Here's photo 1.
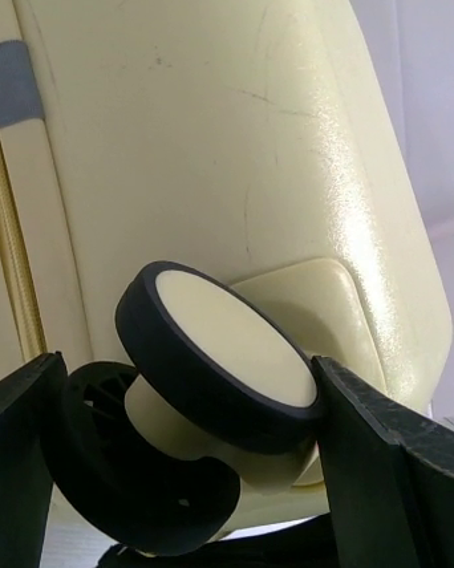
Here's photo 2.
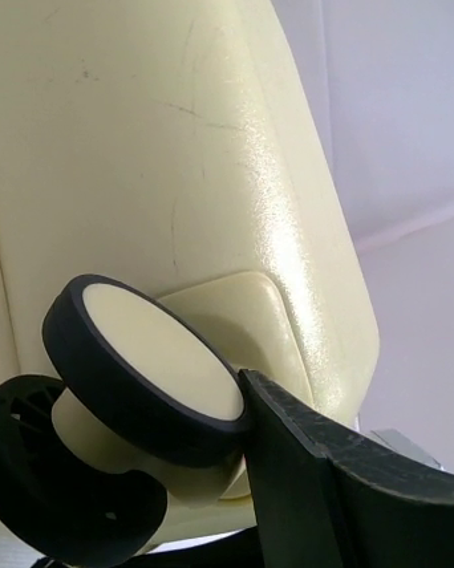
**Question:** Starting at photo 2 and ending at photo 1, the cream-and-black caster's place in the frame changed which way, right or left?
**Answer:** Right.

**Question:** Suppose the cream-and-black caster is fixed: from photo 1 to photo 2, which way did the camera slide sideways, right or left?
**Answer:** Right.

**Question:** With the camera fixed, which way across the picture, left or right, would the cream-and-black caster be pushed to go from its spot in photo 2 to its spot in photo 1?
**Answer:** Right.

